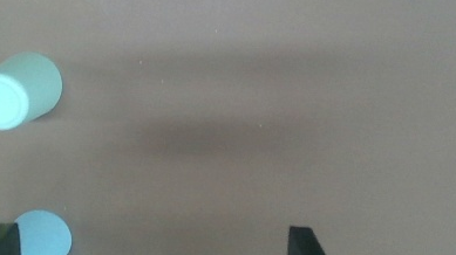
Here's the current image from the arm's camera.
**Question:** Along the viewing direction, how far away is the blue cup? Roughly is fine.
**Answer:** 19 in.

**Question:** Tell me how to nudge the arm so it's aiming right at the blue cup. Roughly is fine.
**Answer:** Left by 6 in, down by 7 in.

